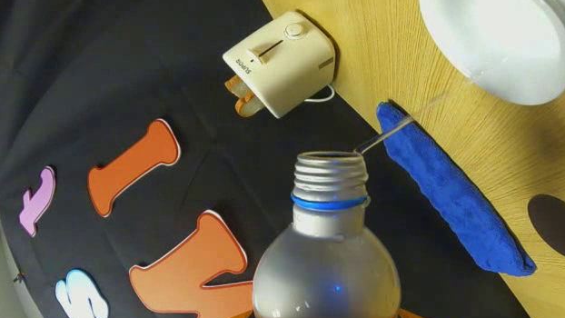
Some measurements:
Prompt: Give me the range from the camera to point (415,54). Measure in inches. Just the number.
Response: 10.2

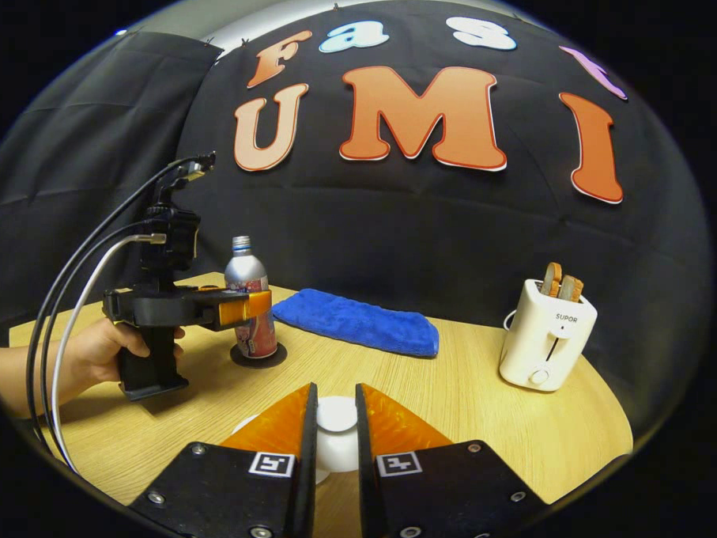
Prompt: Give me the range from the camera to point (289,176). Measure in inches. Just the number.
Response: 23.0

